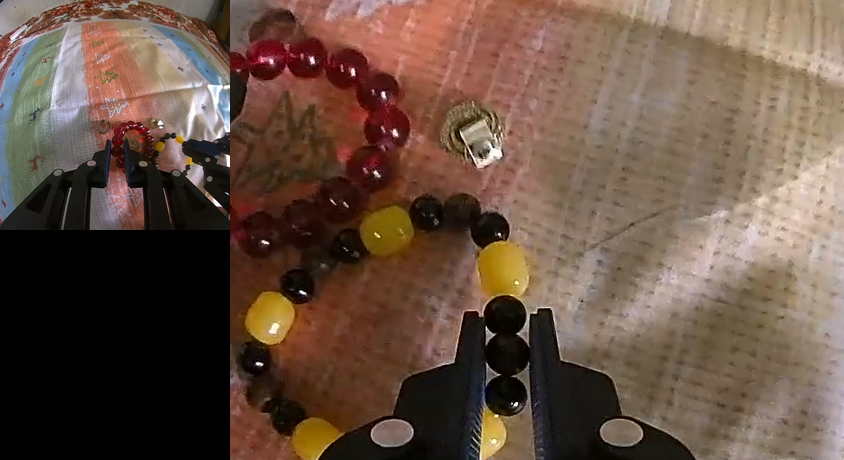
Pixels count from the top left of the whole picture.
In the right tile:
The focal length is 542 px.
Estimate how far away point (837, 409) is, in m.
0.115
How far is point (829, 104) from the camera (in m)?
0.145
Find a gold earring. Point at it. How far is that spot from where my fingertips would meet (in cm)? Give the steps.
Where the fingertips would meet: at (519, 352), depth ~ 12.9 cm
Gold earring: at (472, 138), depth ~ 15.1 cm
Ahead = object depth - fingertip depth = 15.1 - 12.9 = 2.2 cm
Right of the fingertips ~ -1.3 cm
Down from the fingertips ~ -5.5 cm
Straight-line distance = sqrt(ahead**2 + right**2 + down**2) = sqrt(2.2**2 + (-1.3)**2 + (-5.5)**2) = 6.1 cm
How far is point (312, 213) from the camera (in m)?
0.141
